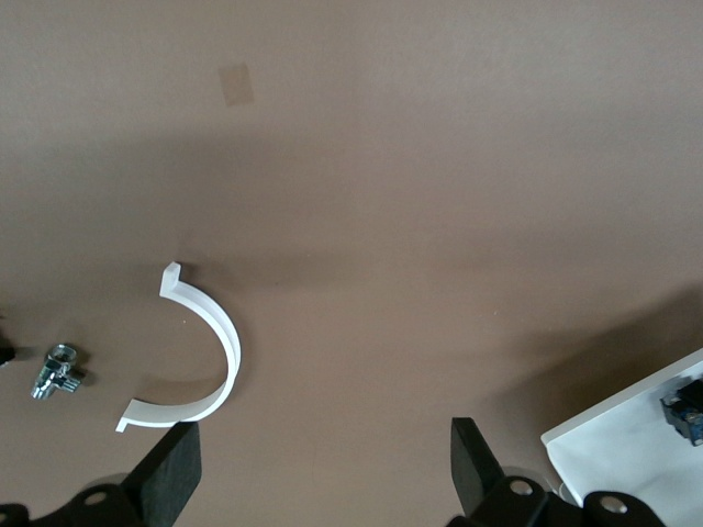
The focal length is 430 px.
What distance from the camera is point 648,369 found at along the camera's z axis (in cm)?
46.2

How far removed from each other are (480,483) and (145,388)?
41.9 cm

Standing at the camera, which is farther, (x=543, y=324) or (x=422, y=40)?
(x=543, y=324)

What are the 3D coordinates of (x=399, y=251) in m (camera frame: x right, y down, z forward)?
(0.041, -0.015, 0.399)

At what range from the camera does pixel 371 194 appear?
37.8 centimetres

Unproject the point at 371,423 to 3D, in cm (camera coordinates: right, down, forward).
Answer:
(1.9, 17.2, 47.2)

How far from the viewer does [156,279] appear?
0.399 meters

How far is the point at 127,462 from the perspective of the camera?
0.477m

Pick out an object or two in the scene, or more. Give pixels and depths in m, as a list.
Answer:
- small metal fitting (55, 371): 0.410 m

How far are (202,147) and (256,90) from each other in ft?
0.216

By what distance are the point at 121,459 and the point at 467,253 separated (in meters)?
0.441

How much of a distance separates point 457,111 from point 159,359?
369 mm

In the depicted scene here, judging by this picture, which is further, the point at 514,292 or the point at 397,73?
the point at 514,292

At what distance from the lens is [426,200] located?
38.2 centimetres

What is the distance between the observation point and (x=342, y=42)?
1.089 ft

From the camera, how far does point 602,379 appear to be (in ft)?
1.521

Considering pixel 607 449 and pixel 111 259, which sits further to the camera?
pixel 607 449

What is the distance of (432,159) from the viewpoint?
36.9cm
